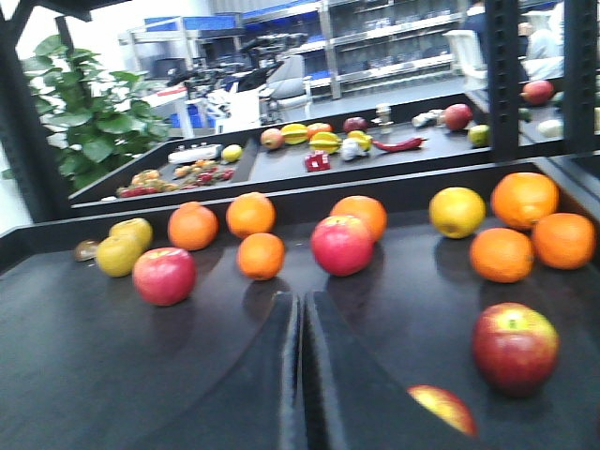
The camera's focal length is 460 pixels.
Question: Tell me which way, left or right, the TCP should go for the apple located at (516, 339).
Answer: right

Question: Given the gripper's current pointing direction, how far ahead of the fingertips is the apple located at (516, 339)? Measure in centimetres.
Answer: 24.3

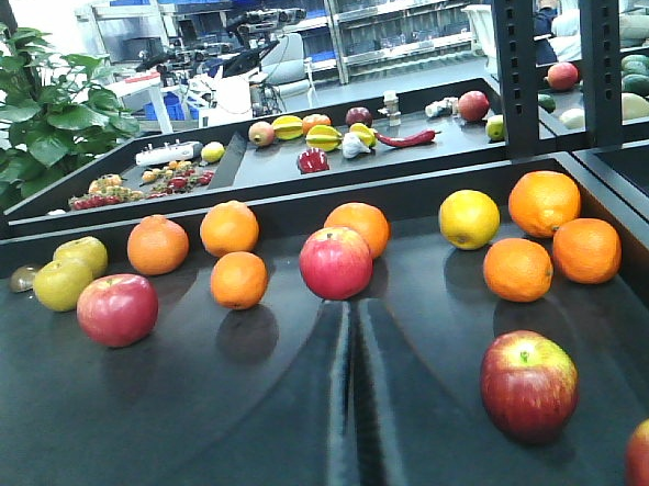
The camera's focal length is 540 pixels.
Question: Tell me which way, left or right, the TCP should go for the apple located at (528, 373).
Answer: right

Question: Given the gripper's current pointing direction, how far ahead of the fingertips is the apple located at (528, 373)? Measure in centimetres.
Answer: 23.4

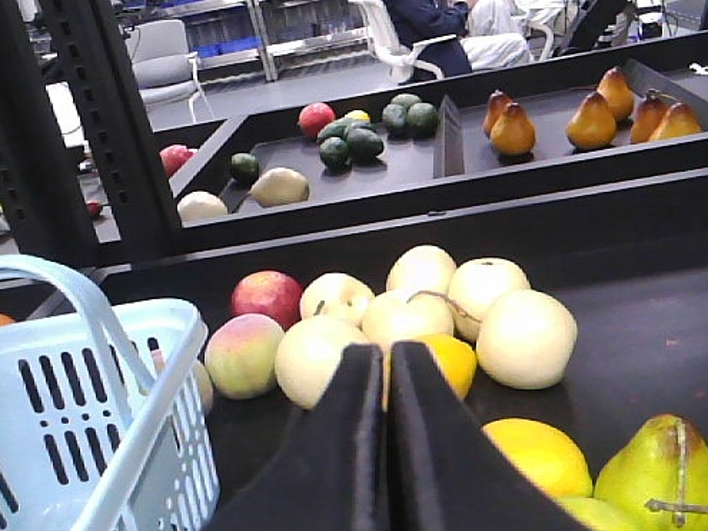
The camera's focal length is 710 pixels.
Question: Tell me which way, left or right, the TCP should go for the orange located at (537, 448).
Answer: right

Question: Given the gripper's current pointing direction, how far ahead of the fingertips is the orange located at (537, 448)? Measure in centimetres.
Answer: 25.9

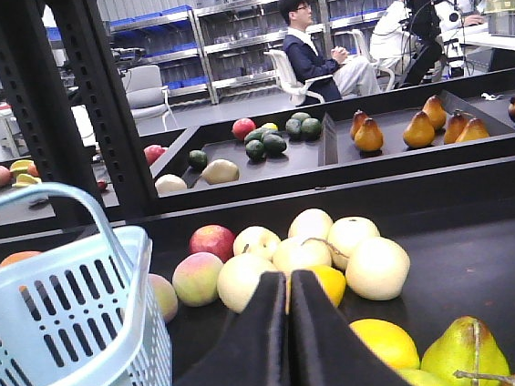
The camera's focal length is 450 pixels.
Question: Tell me which way, left or right, the TCP should go for the orange located at (390, 342).
Answer: right

Question: Given the gripper's current pointing direction, how far ahead of the fingertips is the orange located at (390, 342)? Measure in centimetres.
Answer: 25.3

